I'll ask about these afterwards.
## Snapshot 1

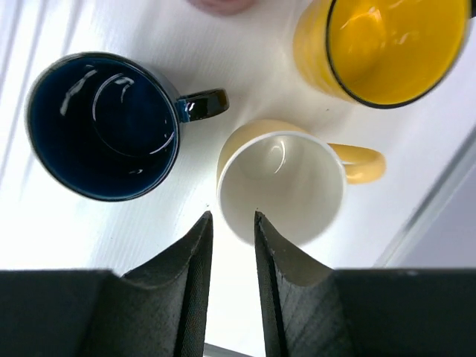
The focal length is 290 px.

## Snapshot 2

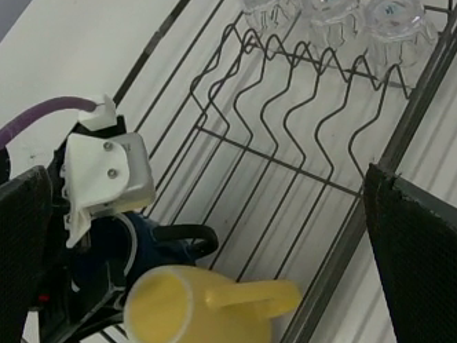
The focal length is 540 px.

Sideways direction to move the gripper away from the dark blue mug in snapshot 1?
right

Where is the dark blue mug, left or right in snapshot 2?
left

